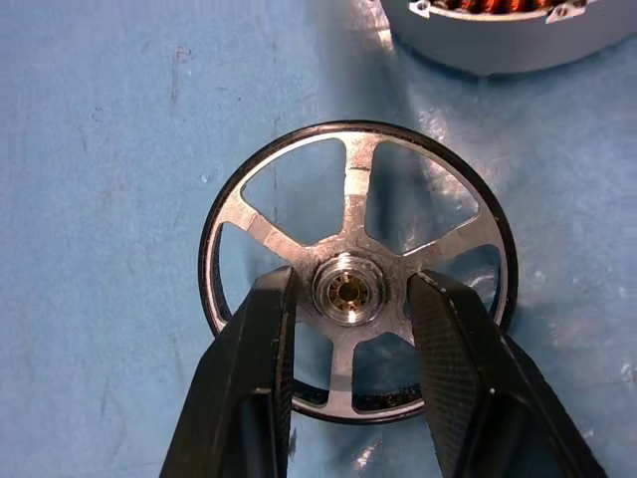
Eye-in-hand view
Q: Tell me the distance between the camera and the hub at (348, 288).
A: approx. 0.11 m
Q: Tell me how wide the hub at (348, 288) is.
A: approx. 0.02 m
